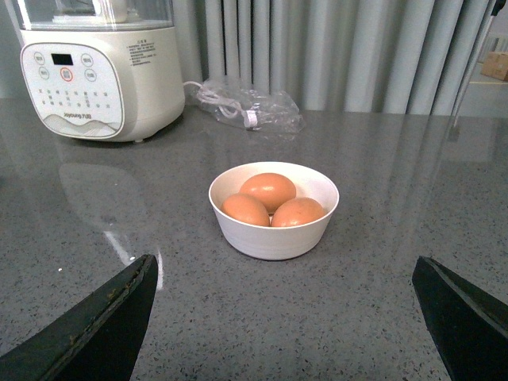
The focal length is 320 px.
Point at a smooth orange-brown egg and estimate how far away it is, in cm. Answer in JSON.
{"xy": [300, 210], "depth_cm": 26.7}
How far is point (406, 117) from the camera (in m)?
0.65
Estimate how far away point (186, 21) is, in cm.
61.7
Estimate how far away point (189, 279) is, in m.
0.26
